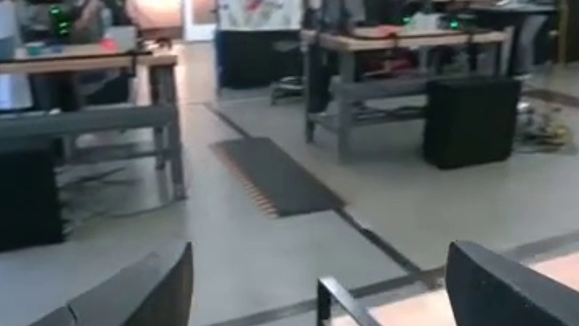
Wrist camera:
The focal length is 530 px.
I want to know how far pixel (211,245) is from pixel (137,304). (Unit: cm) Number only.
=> 256.4
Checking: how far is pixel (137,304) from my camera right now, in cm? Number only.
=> 7.5
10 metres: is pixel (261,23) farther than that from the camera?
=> No.
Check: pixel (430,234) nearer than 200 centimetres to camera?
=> No.
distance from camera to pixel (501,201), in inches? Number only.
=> 120.7
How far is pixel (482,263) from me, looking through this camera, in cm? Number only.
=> 9.2
